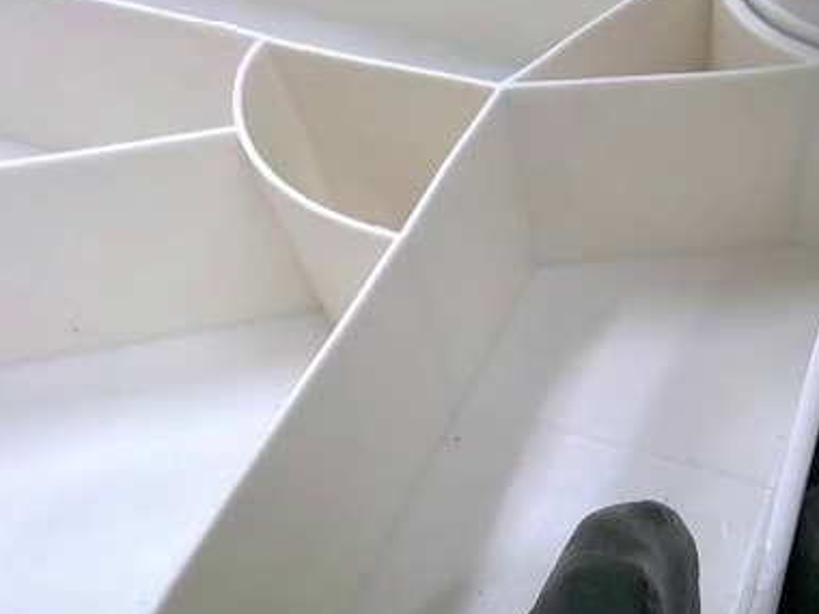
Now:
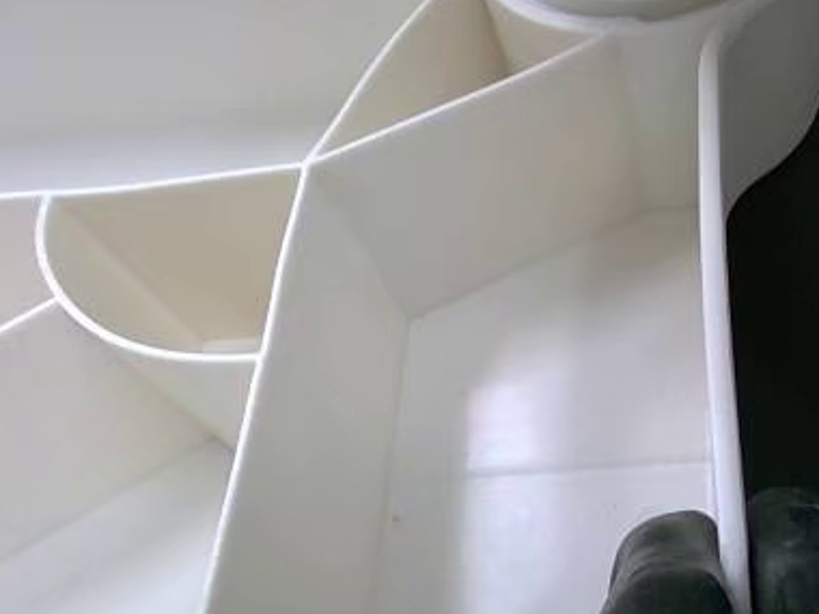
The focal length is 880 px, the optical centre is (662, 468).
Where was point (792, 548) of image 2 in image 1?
on the gripper
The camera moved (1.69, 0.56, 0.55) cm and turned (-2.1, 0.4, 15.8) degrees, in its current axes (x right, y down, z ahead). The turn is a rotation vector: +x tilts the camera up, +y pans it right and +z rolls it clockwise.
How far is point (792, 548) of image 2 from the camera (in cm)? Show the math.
In image 1: it moves with the camera, so can't triangulate
Depth ~ 7.6 cm
